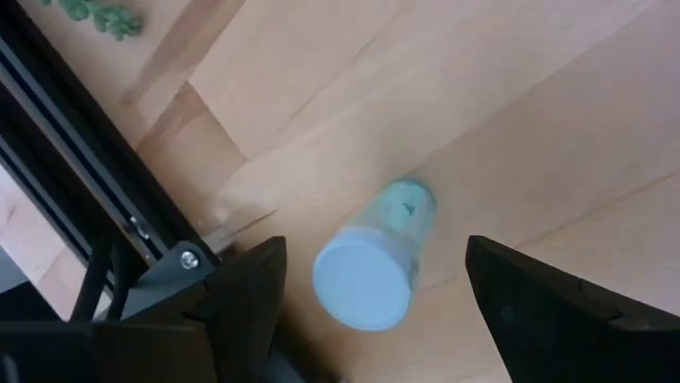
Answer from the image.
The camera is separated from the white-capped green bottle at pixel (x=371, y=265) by 3.2 inches.
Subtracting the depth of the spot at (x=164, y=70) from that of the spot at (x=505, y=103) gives -1.9 inches.
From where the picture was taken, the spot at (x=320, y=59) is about 5.3 inches away.
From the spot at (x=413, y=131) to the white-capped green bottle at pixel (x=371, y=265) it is 2.6 inches.
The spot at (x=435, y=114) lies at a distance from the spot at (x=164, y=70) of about 5.1 inches.
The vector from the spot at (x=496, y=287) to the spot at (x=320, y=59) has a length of 4.0 inches.
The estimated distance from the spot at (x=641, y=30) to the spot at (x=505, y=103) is 1.5 inches.
